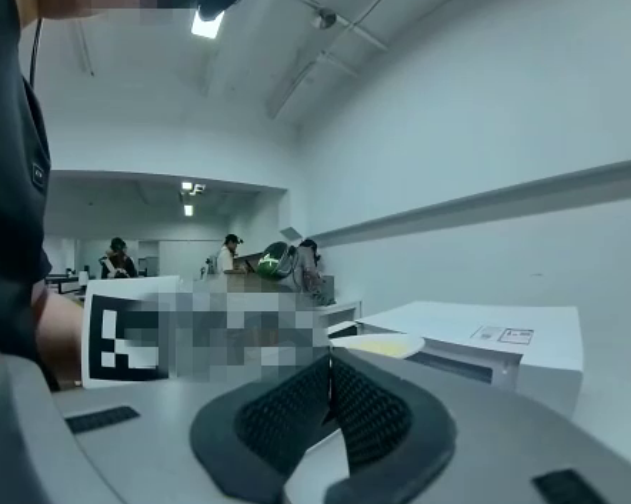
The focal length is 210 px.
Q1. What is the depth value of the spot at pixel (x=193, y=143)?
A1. 2.186 m.

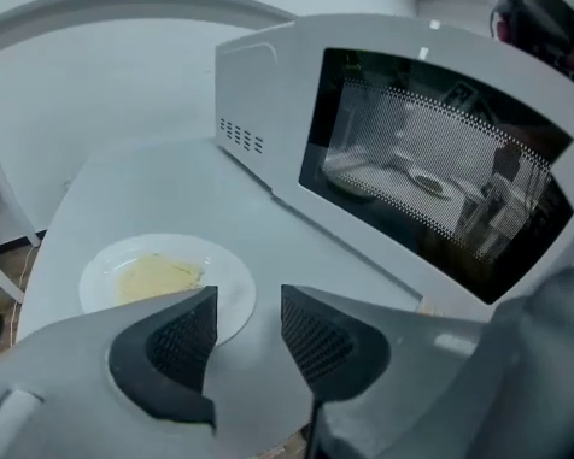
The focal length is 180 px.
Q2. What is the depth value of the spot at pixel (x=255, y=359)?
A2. 0.130 m.

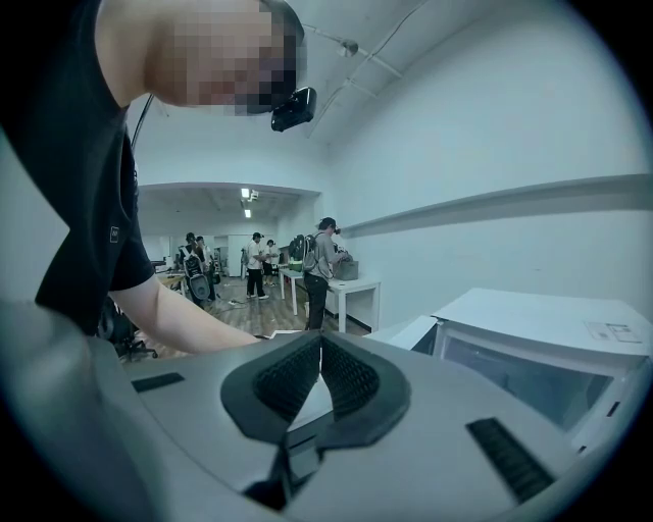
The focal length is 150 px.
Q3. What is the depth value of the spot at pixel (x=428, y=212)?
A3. 1.204 m.

